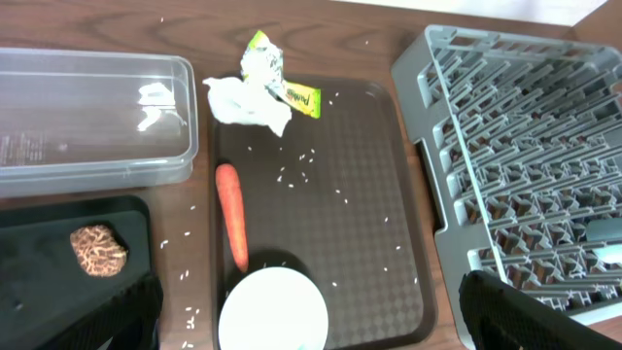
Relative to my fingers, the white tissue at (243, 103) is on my left.
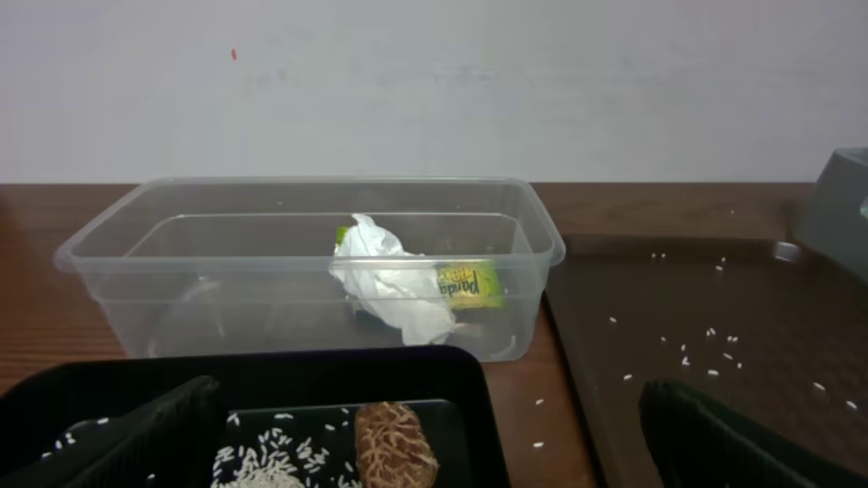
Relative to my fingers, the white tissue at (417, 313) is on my left.
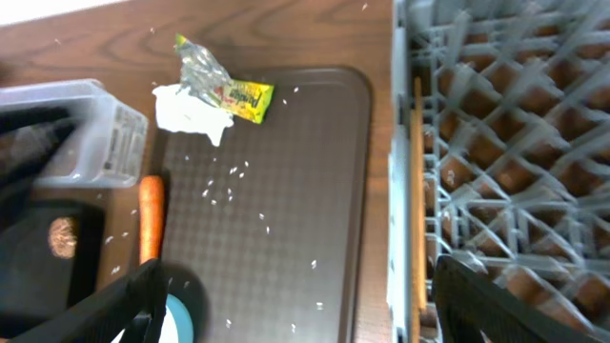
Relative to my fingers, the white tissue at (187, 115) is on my left.
